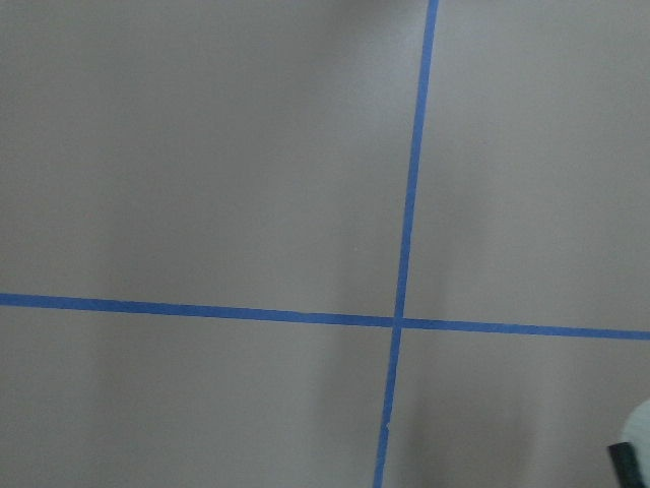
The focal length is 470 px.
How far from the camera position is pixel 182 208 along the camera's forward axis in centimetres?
41.1

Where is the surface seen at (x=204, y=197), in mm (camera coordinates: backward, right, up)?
(-415, -106, 43)

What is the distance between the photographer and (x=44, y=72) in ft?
1.242

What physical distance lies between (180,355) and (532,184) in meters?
0.387

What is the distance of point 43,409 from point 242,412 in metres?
0.166

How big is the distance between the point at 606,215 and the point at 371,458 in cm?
36.2

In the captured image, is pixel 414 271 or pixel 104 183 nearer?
pixel 104 183

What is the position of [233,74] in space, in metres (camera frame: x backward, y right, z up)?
(-0.413, -0.081, 0.150)

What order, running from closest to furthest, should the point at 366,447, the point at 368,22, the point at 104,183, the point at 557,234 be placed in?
the point at 104,183 < the point at 368,22 < the point at 366,447 < the point at 557,234

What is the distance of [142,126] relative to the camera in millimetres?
399

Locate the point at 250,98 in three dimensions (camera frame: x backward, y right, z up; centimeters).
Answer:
(-41.8, -6.6, 13.1)

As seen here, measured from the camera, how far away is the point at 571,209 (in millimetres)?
505

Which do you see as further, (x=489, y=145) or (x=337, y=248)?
(x=489, y=145)

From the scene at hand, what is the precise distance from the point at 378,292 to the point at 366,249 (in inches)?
1.72

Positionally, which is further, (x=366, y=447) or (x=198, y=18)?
(x=366, y=447)

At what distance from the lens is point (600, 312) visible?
0.523 meters

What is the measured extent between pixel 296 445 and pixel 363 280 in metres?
0.170

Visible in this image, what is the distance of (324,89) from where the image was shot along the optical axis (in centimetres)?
43.3

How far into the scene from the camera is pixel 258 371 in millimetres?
436

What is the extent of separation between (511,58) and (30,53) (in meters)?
0.436

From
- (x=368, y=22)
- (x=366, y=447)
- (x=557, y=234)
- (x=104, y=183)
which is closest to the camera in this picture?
(x=104, y=183)

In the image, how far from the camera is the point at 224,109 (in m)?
0.414

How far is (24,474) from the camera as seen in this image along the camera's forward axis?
39.6 cm
